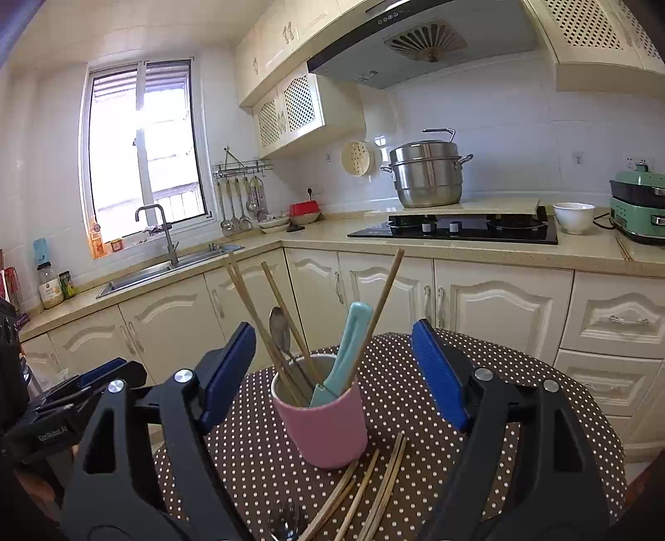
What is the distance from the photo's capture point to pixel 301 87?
3.962 feet

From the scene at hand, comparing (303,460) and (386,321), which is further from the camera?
(386,321)

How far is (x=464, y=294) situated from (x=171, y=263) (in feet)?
4.817

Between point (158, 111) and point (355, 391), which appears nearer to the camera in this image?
point (355, 391)

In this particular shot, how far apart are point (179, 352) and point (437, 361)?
119.0 centimetres

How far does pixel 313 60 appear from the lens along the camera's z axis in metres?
0.853

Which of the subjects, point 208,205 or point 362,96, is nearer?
point 362,96

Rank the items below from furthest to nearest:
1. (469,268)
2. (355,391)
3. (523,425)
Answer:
(469,268) > (355,391) > (523,425)

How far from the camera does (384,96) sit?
1205 mm

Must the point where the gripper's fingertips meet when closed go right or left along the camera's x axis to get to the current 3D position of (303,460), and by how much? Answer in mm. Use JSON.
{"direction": "left", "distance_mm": 35}

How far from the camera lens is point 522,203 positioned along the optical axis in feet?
2.236

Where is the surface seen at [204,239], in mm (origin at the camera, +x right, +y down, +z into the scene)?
(-853, -118, 1540)

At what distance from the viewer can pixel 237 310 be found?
1.140 metres

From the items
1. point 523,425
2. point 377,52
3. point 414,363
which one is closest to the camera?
point 523,425

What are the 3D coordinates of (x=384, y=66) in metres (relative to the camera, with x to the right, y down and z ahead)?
(0.234, -0.878, 0.929)

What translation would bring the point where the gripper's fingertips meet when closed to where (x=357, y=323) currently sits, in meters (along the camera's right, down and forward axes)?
(0.018, 0.016, 0.070)

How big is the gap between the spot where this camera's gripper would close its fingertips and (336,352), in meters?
0.323

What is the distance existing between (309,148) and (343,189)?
0.389 metres

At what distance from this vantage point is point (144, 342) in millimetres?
833

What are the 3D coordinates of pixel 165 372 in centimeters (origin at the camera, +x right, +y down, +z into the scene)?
(-76.1, 51.8, 89.0)

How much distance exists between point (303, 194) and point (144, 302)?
56.08 inches

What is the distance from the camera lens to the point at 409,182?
2.904 feet

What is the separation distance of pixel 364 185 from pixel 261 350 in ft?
3.662

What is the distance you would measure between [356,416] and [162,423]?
197mm

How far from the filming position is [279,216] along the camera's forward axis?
71.18 inches

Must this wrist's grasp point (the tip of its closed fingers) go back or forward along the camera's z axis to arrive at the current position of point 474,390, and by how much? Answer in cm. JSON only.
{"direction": "back", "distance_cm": 6.3}

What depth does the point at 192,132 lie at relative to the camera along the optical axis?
4.863ft
